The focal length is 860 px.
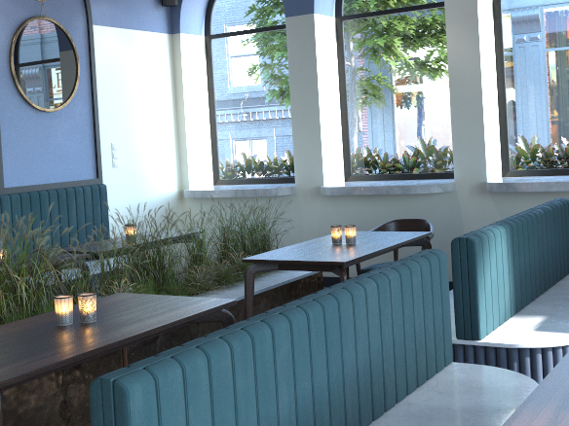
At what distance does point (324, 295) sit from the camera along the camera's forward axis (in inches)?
114

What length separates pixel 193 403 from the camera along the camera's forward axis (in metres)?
2.18

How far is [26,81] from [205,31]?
9.02ft

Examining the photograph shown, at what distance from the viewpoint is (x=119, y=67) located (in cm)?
842

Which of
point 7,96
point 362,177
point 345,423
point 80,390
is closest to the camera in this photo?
point 345,423

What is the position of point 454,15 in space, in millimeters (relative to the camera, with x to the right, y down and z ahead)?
(1505, -1760, 7690)

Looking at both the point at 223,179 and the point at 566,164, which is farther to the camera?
the point at 223,179

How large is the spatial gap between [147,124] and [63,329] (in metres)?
5.52

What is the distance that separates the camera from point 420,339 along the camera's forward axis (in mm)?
3550

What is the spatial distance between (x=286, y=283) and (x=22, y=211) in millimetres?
2506

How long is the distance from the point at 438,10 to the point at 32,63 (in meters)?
3.83

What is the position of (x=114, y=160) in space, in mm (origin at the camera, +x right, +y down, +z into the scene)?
(-1665, -509, 8360)

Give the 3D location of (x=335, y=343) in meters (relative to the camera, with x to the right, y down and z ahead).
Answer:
(0.17, 0.43, 2.88)

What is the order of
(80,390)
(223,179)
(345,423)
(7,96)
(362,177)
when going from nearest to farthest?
(345,423) < (80,390) < (7,96) < (362,177) < (223,179)

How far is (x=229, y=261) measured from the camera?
6.06 metres

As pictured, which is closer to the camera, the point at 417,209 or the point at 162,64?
the point at 417,209

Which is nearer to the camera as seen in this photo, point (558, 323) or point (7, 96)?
point (558, 323)

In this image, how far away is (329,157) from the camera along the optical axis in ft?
28.3

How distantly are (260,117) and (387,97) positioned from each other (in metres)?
1.47

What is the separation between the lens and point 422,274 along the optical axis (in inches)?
141

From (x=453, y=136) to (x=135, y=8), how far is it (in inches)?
135

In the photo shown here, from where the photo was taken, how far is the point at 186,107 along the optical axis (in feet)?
30.3

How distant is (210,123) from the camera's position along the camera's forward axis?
9.62 metres
